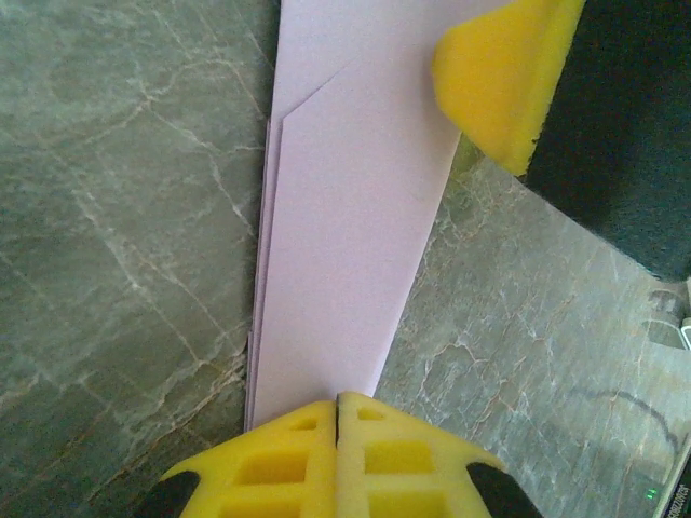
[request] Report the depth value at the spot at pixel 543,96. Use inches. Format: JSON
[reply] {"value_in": 3.0}
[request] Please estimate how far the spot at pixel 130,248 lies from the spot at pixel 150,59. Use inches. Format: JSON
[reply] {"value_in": 1.2}
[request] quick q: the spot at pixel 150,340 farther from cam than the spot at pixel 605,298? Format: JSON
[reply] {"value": false}
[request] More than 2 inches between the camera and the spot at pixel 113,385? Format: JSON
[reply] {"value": true}
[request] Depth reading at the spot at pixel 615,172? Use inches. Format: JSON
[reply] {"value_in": 2.9}
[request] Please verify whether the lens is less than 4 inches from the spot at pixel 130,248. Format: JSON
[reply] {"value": true}
